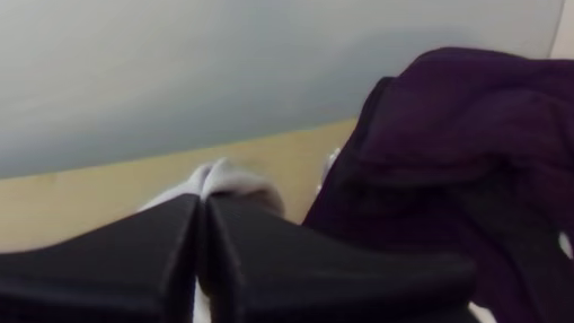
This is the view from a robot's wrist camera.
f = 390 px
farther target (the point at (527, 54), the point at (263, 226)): point at (527, 54)
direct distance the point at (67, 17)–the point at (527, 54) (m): 0.725
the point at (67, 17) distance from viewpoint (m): 0.376
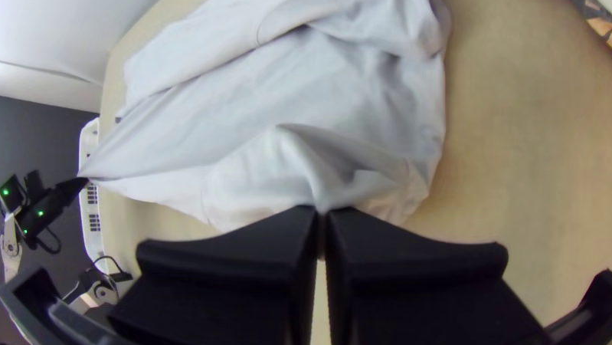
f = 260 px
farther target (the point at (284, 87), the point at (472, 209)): point at (284, 87)
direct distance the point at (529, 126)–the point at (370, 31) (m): 0.145
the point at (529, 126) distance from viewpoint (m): 0.142
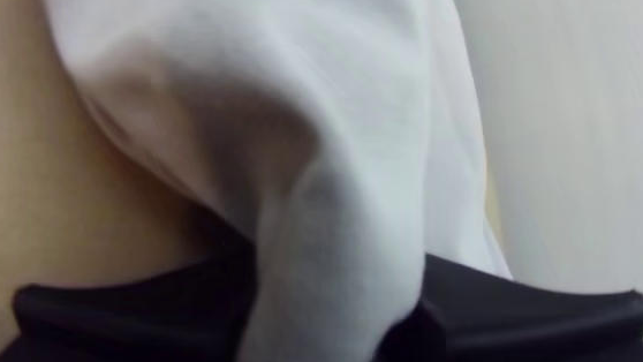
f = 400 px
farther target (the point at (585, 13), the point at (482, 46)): point at (482, 46)
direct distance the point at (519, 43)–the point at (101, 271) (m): 0.327
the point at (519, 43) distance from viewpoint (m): 0.285
